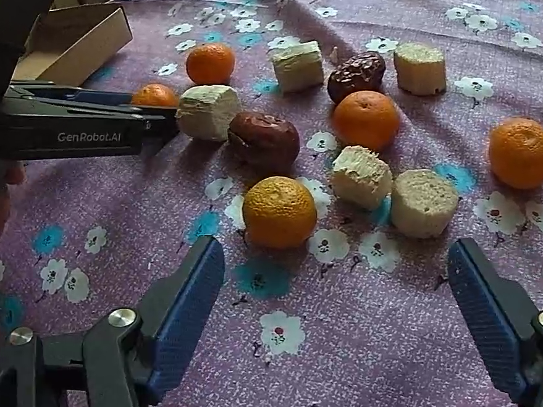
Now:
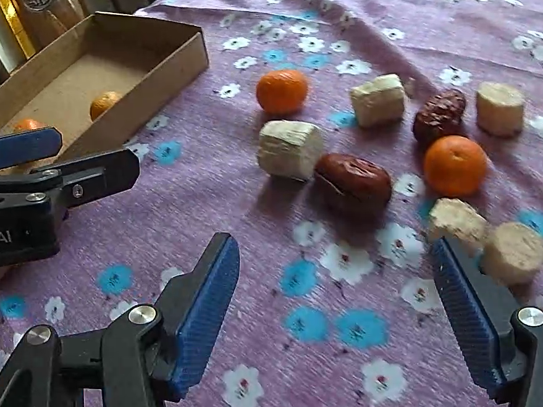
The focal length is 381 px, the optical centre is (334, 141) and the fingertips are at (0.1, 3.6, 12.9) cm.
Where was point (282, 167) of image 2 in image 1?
[197, 127]
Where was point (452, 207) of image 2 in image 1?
[352, 153]
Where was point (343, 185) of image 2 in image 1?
[248, 137]
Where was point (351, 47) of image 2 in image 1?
[284, 25]
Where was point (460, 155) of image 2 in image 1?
[367, 107]
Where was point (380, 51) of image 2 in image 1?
[310, 26]
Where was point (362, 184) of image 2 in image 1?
[264, 135]
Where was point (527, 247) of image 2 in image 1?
[434, 193]
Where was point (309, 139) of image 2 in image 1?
[222, 99]
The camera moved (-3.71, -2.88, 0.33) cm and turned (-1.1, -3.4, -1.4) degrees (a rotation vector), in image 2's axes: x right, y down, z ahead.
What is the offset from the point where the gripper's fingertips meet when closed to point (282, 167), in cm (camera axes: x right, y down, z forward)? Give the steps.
In image 1: (197, 127)
Lens distortion: too large to triangulate
Depth by eye ≈ 21.4 cm
Right of the camera = (x − centre x) × depth ÷ focal length = (282 − 334) × 21.4 ÷ 381 = -2.9 cm
Down from the camera = (y − centre y) × depth ÷ focal length = (167 − 141) × 21.4 ÷ 381 = 1.5 cm
From the fingertips = (right, down, depth) − fingertips = (-2.9, 1.5, 21.4) − (0.1, 3.6, 12.9) = (-3.0, -2.1, 8.5) cm
If I closed now, would that point be between the fingertips? no
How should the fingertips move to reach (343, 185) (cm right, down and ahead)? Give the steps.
In image 1: (248, 137)
Lens distortion: small
Corrected for the turn = (248, 137) rotated by (1.1, 3.4, 1.4) degrees = (272, 128)
Shift in x = 272 − 343 = -71 px
Pixels from centre = 272 − 334 = -62 px
Depth = (focal length × move right − pixels from centre × move ahead) ÷ shift = (381 × (-3.71) − (-62) × 0.33) ÷ (-71) = (-1413.51 − (-20.46)) ÷ (-71) = -1393.05 ÷ (-71) = 19.6 cm
Right of the camera = (x − centre x) × depth ÷ focal length = (343 − 334) × 19.6 ÷ 381 = 0.5 cm
Down from the camera = (y − centre y) × depth ÷ focal length = (185 − 141) × 19.6 ÷ 381 = 2.3 cm
From the fingertips = (right, down, depth) − fingertips = (0.5, 2.3, 19.6) − (0.1, 3.6, 12.9) = (0.4, -1.3, 6.7) cm
If I closed now, would that point be between the fingertips? no
